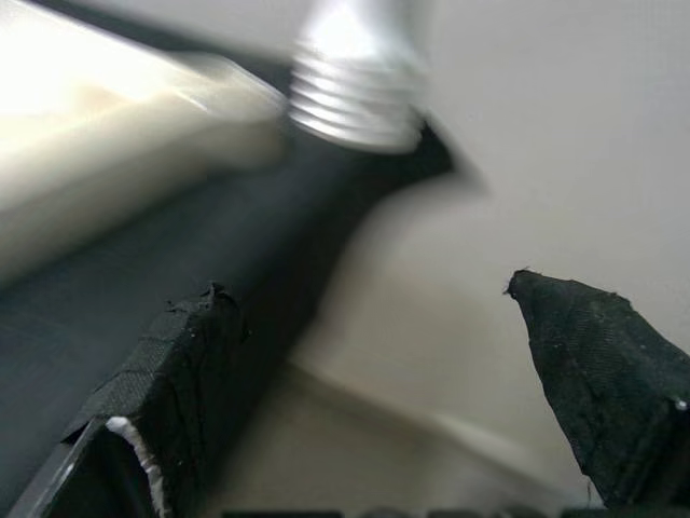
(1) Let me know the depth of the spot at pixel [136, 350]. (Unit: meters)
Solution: 0.074
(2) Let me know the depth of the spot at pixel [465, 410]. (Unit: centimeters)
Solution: 80.7
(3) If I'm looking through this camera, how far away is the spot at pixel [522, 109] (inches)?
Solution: 16.9
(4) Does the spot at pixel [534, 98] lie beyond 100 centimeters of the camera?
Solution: no
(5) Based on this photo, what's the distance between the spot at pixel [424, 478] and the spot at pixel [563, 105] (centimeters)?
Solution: 71.2
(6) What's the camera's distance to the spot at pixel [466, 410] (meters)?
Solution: 0.805
